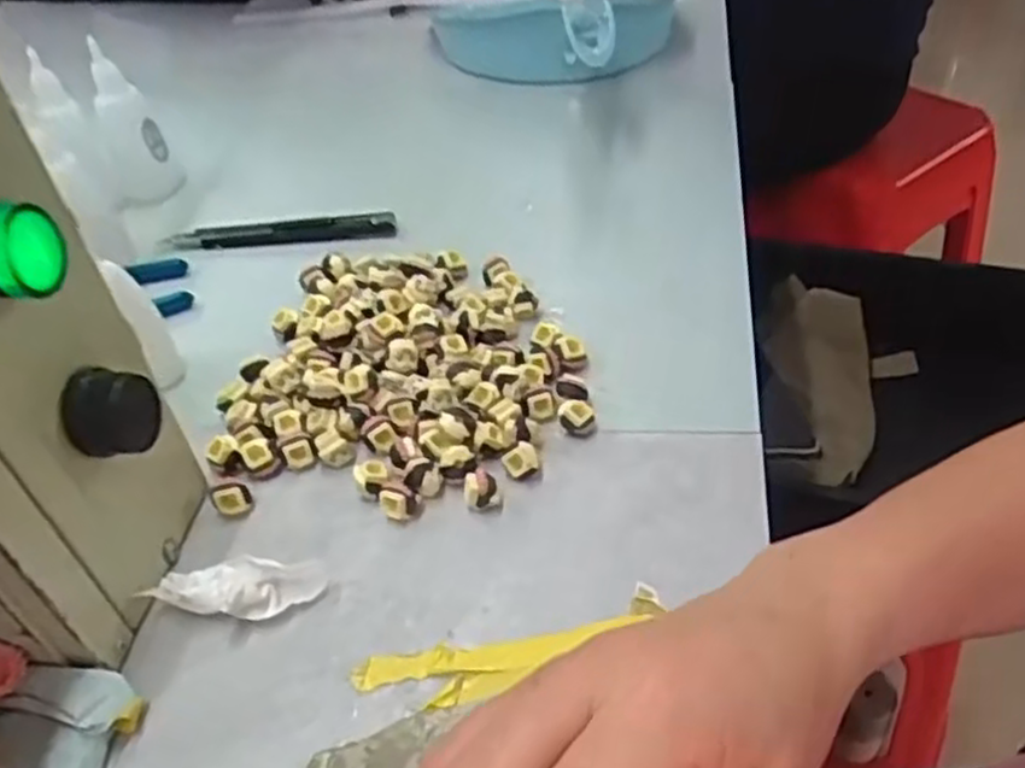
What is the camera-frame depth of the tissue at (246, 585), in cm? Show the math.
Opposite edges: (161, 580), (319, 597)
Physical size parallel to the image plane ≈ 6.3 cm
Size in pixels = √((319 − 161)² + (597 − 580)²) = 159 px
Focal length ≈ 890 px
Depth = focal length × physical size ÷ size in pixels = 890 × 6.3 ÷ 159 = 35.3 cm
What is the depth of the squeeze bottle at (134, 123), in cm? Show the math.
Opposite edges: (89, 34), (144, 205)
Physical size parallel to the image plane ≈ 11.7 cm
Size in pixels = √((144 − 89)² + (205 − 34)²) = 180 px
Depth = focal length × physical size ÷ size in pixels = 890 × 11.7 ÷ 180 = 57.9 cm
